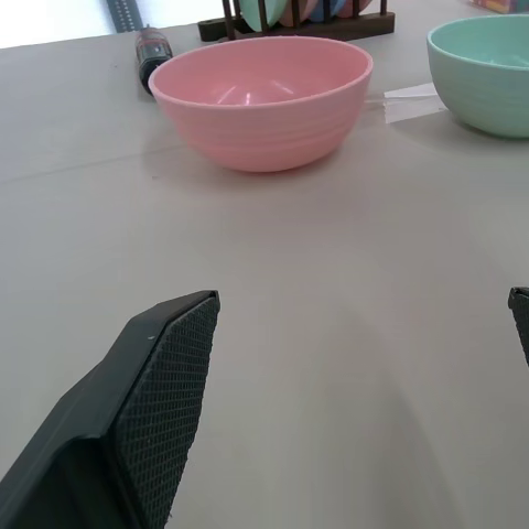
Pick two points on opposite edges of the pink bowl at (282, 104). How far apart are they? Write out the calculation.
True size ≈ 12.0 cm
Edges: (159, 104), (362, 104)
Size in pixels = 362 - 159 = 203 px
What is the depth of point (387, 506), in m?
0.129
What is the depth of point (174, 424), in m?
0.074
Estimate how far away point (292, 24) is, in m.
0.500
